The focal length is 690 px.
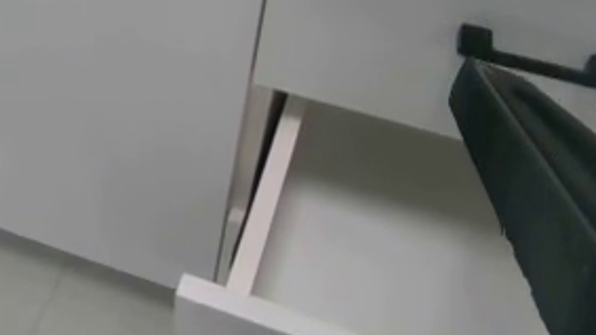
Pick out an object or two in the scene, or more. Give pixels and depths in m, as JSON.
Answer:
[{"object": "drawer", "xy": [264, 215], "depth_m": 0.447}]

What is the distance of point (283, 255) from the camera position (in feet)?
1.975

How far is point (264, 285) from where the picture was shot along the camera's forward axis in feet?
1.893

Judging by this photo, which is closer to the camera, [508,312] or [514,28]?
[514,28]

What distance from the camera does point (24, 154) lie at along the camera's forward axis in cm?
63.0

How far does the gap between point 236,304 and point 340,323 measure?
0.208 m

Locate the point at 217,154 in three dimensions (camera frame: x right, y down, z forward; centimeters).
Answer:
(-6.8, -1.1, 56.5)

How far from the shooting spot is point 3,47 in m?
0.512

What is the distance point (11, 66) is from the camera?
0.529 metres

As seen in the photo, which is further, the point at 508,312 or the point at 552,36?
the point at 508,312

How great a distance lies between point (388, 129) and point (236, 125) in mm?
236

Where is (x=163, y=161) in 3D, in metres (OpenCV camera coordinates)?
(-0.119, -0.006, 0.591)

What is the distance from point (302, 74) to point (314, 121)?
0.229 meters

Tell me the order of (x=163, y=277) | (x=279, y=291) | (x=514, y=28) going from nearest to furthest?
1. (x=514, y=28)
2. (x=279, y=291)
3. (x=163, y=277)

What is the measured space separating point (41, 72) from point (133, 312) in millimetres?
391

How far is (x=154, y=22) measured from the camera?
461mm

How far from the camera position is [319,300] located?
0.586 metres

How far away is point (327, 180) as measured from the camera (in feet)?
2.190
